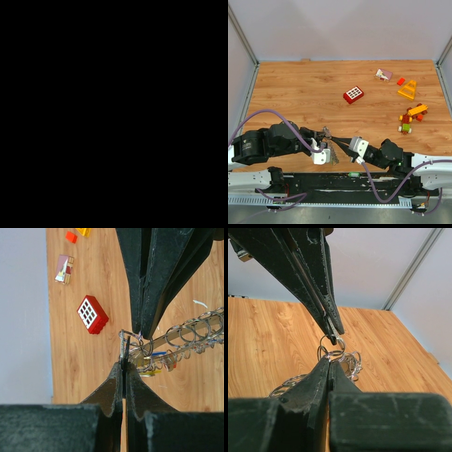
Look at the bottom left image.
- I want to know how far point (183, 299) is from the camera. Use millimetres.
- Approximately 408 millimetres
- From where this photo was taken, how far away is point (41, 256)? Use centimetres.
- Approximately 81.8 centimetres
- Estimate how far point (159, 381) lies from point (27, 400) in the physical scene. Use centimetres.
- Approximately 51.5 centimetres
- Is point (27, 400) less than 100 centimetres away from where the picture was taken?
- Yes
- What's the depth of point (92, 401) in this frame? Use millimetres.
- Approximately 79 millimetres
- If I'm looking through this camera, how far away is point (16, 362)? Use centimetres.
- Approximately 72.6 centimetres
